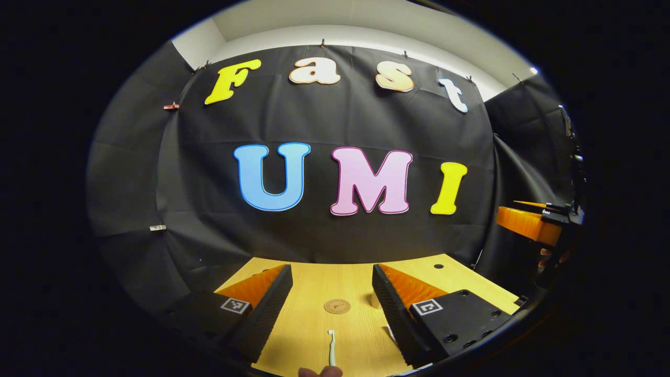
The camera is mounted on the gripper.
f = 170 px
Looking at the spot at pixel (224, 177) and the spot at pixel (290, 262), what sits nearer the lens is the spot at pixel (224, 177).
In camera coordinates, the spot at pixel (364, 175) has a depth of 0.672 m.
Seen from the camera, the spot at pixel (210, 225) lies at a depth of 0.638 m.
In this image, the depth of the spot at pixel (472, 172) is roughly 0.665 m.
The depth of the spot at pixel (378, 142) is 0.658 m.
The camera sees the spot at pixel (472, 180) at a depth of 0.672 m.
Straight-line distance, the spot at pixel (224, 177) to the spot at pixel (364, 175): 0.609 m.
